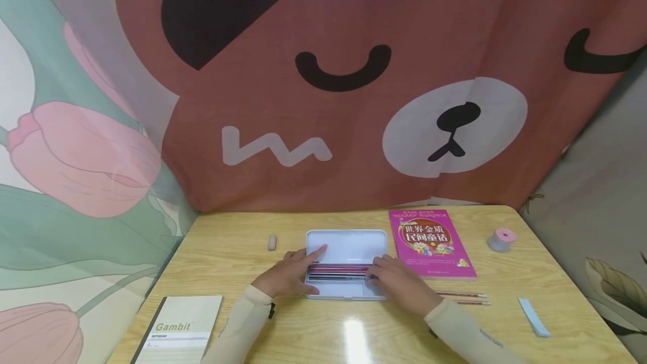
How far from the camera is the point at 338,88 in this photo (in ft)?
1.634

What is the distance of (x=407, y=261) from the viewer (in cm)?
59.2

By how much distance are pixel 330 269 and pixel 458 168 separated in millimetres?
450

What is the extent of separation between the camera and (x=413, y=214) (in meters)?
0.714

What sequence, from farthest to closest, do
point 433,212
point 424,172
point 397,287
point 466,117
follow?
1. point 433,212
2. point 424,172
3. point 466,117
4. point 397,287

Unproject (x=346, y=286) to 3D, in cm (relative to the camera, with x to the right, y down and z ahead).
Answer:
(5.9, 26.9, 55.4)

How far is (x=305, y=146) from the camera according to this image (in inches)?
23.87

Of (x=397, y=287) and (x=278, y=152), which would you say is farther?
(x=278, y=152)

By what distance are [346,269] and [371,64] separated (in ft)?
1.699

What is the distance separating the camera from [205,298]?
0.566m

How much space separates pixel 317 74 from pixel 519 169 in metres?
0.596

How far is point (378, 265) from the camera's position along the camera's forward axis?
0.532 metres

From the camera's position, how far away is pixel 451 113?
525 millimetres

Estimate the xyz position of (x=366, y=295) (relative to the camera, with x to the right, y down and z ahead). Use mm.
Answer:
(102, 284, 539)

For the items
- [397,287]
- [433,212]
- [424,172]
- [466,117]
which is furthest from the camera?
[433,212]

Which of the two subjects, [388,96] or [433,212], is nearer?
[388,96]

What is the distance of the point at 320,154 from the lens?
619 millimetres

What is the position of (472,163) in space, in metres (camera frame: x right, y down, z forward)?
(0.398, -0.054, 0.628)

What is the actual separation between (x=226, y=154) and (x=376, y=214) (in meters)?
0.472

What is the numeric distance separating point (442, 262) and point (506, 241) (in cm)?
16.7

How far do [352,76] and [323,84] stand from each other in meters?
0.060

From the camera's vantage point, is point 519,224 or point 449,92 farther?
point 519,224

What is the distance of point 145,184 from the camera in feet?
1.893
